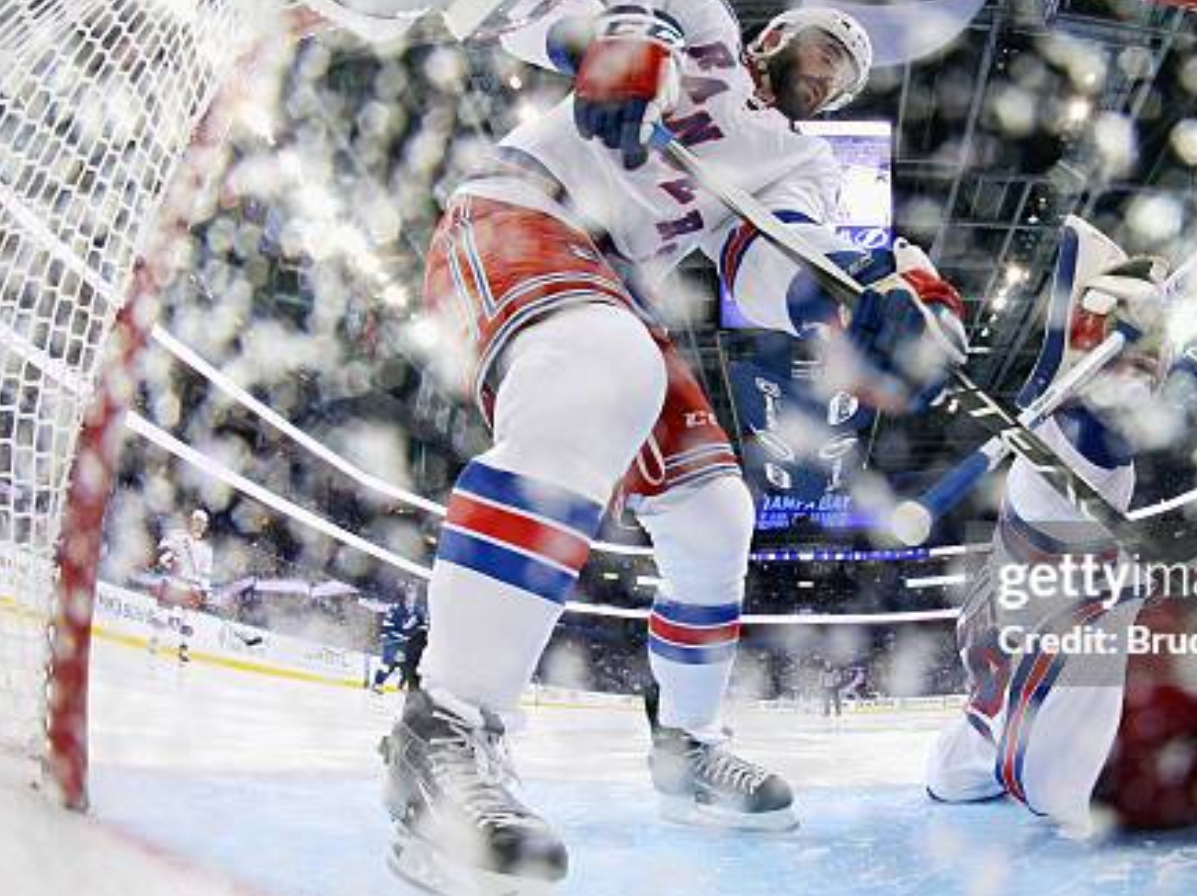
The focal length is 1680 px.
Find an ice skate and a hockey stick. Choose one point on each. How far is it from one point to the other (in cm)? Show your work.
Ice skate: pixel (467, 814), depth ≈ 216.5 cm
Hockey stick: pixel (933, 329), depth ≈ 240.4 cm
Gap across the image ≈ 89.0 cm
Depth gap = 240.4 - 216.5 = 23.9 cm
Total distance = √(gap across the image² + depth gap²) = √(89.0² + 23.9²) = 92.2 cm
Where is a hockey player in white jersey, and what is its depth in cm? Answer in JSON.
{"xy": [627, 401], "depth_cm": 224.8}
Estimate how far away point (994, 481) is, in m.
2.495
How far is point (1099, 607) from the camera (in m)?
2.511
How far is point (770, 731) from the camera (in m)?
2.538
